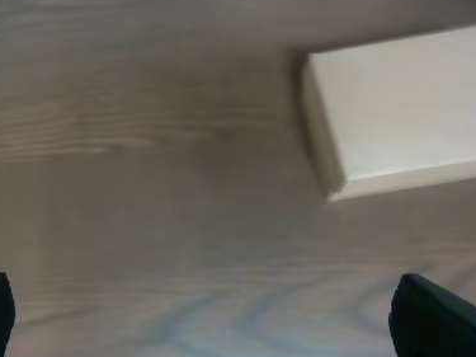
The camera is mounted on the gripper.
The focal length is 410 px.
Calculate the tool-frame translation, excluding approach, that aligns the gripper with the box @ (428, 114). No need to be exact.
Right: 21 centimetres, down: 7 centimetres

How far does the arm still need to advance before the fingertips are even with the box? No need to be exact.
Roughly 28 centimetres

